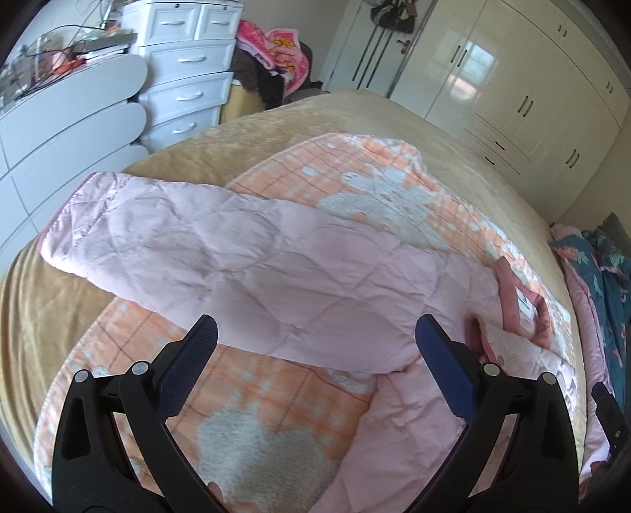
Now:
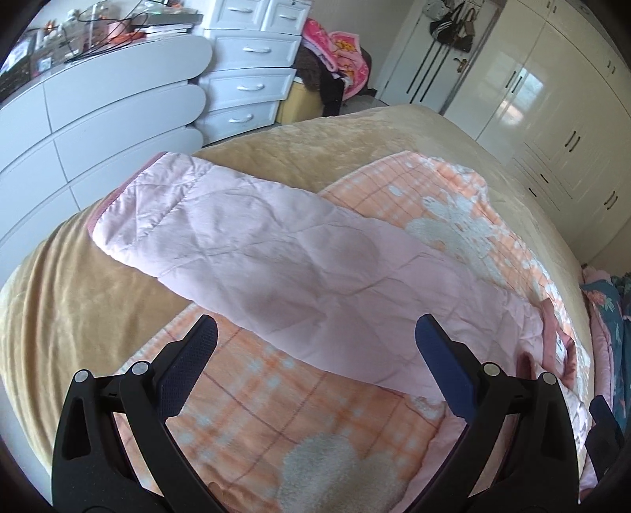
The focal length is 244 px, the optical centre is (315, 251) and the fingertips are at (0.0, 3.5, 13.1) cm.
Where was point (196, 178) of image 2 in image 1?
[117, 190]
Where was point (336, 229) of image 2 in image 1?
[231, 214]
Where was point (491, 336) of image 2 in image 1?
[423, 300]
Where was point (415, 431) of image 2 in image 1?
[339, 407]
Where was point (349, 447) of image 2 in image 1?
[257, 421]
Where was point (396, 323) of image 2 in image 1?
[285, 293]
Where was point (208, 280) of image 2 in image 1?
[117, 272]
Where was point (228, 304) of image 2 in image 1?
[133, 290]
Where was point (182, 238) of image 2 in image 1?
[102, 241]
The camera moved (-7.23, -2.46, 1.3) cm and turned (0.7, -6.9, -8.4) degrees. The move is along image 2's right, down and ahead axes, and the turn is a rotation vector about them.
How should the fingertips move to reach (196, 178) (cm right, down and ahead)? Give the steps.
Match in image 1: (117, 190)
Lens distortion: too large to triangulate
Estimated depth ≈ 23.0 cm
Right of the camera ≈ -12.7 cm
Down from the camera ≈ -7.8 cm
Offset = (right, down, depth) - fingertips = (-12.7, -7.8, 23.0) - (0.0, 3.5, 13.1) = (-12.7, -11.3, 9.9) cm
Is that point where the fingertips would close? no
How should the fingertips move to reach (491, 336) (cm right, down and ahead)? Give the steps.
Match in image 1: (423, 300)
Lens distortion: too large to triangulate
Estimated depth ≈ 22.7 cm
Right of the camera ≈ 21.7 cm
Down from the camera ≈ 10.4 cm
Offset = (right, down, depth) - fingertips = (21.7, 10.4, 22.7) - (0.0, 3.5, 13.1) = (21.7, 6.9, 9.6) cm
Is that point where the fingertips would close? no
